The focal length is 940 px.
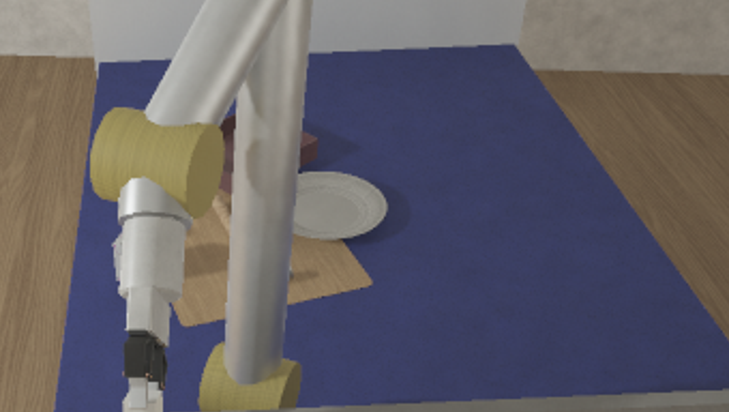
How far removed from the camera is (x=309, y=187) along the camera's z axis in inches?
75.35

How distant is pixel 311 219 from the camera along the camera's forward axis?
182.8 cm

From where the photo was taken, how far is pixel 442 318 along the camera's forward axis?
1.62 meters

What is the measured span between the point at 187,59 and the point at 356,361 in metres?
0.70

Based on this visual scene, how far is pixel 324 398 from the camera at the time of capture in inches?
56.77

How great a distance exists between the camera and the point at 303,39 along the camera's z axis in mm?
1044

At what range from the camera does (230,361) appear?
122.1 cm

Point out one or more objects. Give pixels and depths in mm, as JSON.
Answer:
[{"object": "plate", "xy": [335, 204], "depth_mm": 1877}]

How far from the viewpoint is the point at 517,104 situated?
2284 mm

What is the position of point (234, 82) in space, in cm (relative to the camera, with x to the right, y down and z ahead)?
(-13.7, -13.0, 98.3)

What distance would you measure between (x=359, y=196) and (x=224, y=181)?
0.891 feet

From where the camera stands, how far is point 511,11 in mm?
2511

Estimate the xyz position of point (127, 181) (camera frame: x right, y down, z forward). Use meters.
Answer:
(-0.245, -0.027, 0.949)
